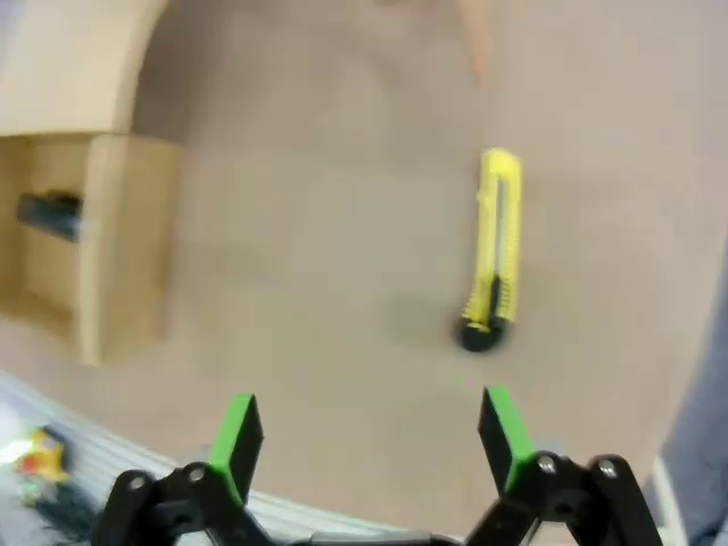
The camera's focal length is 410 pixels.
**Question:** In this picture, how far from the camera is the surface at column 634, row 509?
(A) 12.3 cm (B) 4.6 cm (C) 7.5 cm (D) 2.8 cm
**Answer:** C

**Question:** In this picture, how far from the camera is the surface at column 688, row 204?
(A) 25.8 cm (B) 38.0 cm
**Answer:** A

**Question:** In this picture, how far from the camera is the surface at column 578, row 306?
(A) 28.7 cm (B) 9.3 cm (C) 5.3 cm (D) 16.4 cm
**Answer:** A

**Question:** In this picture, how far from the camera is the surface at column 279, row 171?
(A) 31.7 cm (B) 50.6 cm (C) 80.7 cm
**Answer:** A

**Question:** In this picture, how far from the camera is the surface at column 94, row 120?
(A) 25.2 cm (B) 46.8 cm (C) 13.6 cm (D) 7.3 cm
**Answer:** A

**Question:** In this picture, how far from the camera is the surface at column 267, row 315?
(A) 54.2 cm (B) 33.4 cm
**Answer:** B

